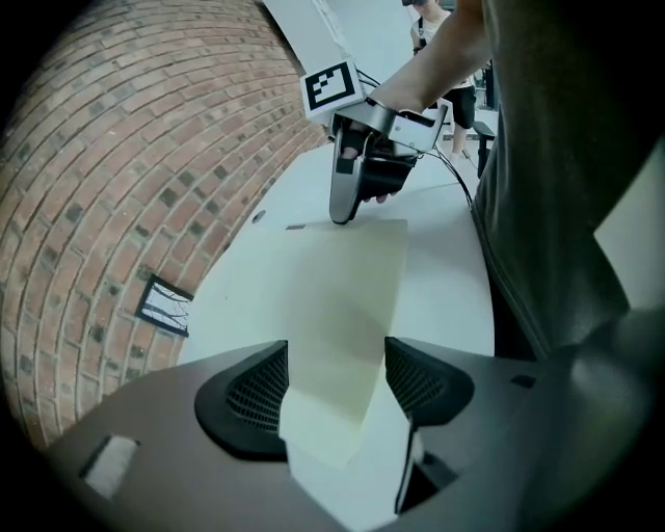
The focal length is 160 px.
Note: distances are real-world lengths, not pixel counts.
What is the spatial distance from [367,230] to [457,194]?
0.701 feet

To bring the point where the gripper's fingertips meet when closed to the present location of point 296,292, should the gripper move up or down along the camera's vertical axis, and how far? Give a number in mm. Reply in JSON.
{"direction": "up", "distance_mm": 29}

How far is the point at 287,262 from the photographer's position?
5.87 inches

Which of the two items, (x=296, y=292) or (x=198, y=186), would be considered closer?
(x=296, y=292)

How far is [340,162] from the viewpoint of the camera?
15.5 cm

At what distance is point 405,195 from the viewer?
0.278 meters

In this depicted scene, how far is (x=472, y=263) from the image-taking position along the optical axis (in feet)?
0.558

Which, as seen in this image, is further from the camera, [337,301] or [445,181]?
[445,181]

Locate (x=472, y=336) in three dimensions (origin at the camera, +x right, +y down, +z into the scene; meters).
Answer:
(0.150, 0.080, 0.131)

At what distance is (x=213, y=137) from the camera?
35.2 centimetres

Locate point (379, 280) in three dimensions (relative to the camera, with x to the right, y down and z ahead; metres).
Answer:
(0.033, 0.013, 0.116)

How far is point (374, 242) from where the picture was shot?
132mm

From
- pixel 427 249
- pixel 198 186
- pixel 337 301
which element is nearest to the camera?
pixel 337 301

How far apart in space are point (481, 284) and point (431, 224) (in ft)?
0.381

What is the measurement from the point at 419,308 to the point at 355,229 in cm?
12.3

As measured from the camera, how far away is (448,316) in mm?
153

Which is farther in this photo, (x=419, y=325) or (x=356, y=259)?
(x=419, y=325)

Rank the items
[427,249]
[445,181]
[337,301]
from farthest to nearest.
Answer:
[445,181], [427,249], [337,301]

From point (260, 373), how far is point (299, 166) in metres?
0.712

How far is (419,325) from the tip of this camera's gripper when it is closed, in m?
0.103

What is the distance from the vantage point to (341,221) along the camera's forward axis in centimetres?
19.5

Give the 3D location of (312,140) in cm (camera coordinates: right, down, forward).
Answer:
(-15.0, -79.4, 85.8)

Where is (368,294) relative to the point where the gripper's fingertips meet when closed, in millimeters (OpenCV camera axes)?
(16, -31, 3)

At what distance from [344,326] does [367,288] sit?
3.3cm

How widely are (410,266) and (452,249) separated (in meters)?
0.066

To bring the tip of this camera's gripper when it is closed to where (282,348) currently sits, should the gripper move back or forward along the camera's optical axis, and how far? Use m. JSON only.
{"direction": "back", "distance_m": 0.035}

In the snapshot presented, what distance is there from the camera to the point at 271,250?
166 millimetres
